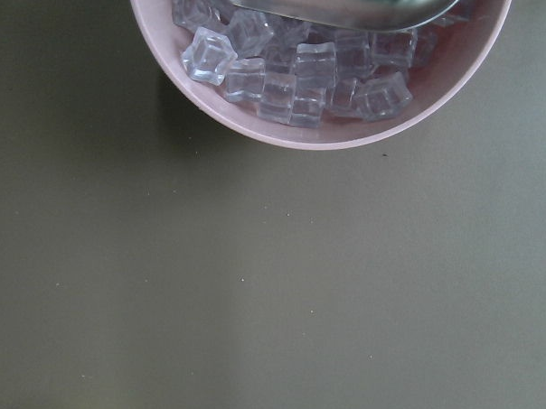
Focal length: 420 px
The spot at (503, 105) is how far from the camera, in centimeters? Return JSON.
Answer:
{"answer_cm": 31.2}
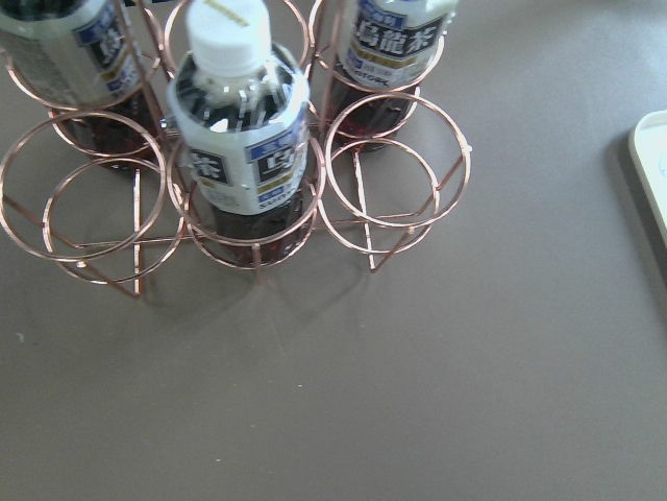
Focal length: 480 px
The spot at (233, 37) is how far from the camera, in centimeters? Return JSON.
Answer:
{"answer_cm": 19.6}
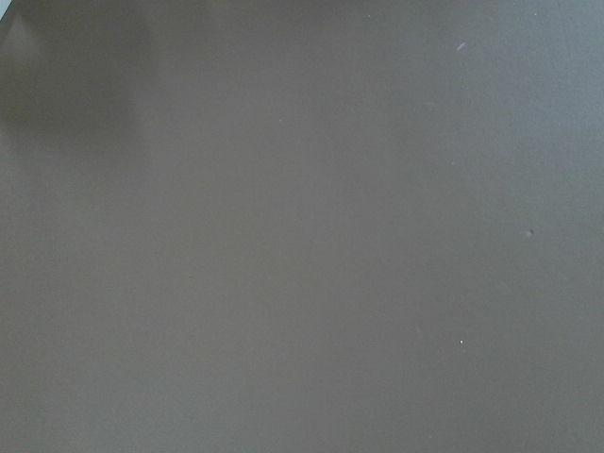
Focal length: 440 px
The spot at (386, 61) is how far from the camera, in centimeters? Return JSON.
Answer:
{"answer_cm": 35.6}
